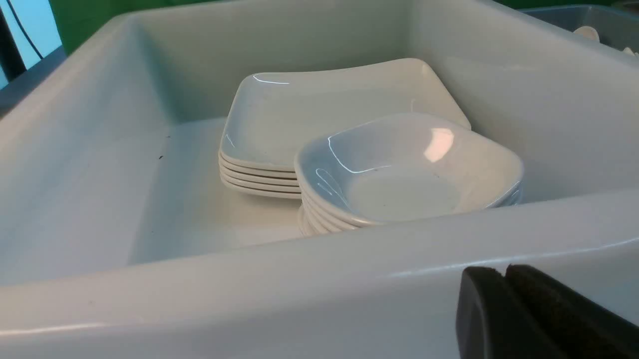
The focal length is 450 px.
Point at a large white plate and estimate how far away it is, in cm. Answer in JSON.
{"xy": [293, 106], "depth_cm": 49.8}
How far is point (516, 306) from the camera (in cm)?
9.4
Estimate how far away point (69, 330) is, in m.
0.135
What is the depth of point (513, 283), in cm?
10.5
